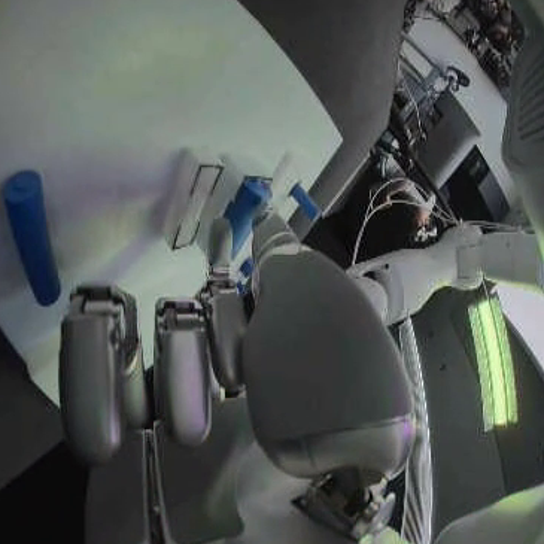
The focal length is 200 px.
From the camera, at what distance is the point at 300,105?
0.142 meters

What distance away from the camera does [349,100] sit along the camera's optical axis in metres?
0.207

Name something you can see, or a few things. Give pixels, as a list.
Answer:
- cylinder (33, 234)

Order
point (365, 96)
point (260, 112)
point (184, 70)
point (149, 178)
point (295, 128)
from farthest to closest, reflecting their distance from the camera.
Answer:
1. point (365, 96)
2. point (295, 128)
3. point (260, 112)
4. point (149, 178)
5. point (184, 70)

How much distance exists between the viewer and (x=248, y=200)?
0.132 meters

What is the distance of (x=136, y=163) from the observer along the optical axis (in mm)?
74

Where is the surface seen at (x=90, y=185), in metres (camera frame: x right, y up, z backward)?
(-0.076, 0.030, -0.060)

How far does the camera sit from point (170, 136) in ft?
0.263

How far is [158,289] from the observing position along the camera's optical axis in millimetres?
163

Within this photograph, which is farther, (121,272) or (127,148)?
(121,272)

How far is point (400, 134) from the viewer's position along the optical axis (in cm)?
58.8

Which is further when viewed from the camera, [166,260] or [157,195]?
[166,260]

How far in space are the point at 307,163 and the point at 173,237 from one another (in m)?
0.187

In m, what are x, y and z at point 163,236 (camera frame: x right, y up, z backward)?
(-0.074, 0.020, -0.124)

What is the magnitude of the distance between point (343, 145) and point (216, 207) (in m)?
0.289

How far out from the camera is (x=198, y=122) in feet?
0.288

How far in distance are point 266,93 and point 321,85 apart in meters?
0.071

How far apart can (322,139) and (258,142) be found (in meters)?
0.125
